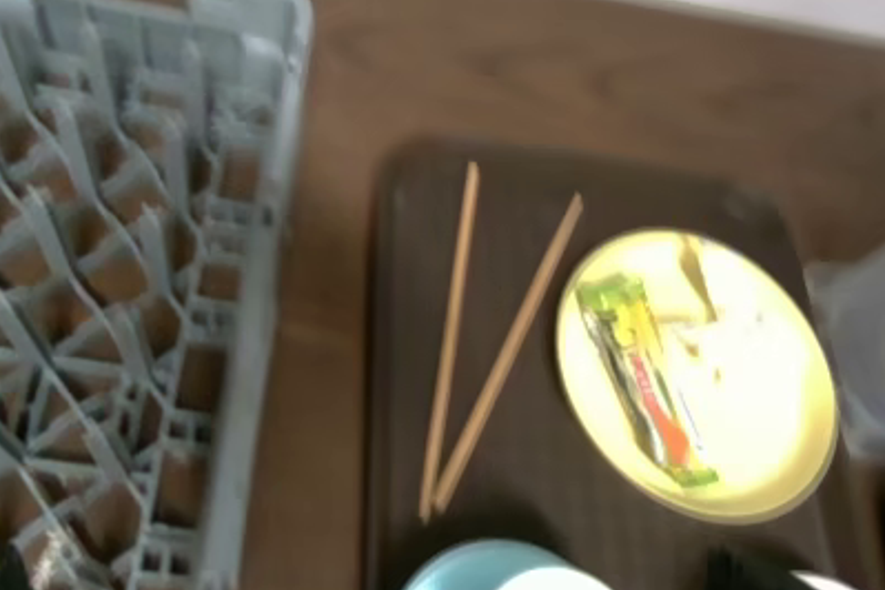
Is the yellow plate at 748,373 over 3.7 inches wide?
Answer:
Yes
right or left: to end up in the horizontal centre of the frame, which way does the yellow plate at 748,373 move?
Answer:
Left
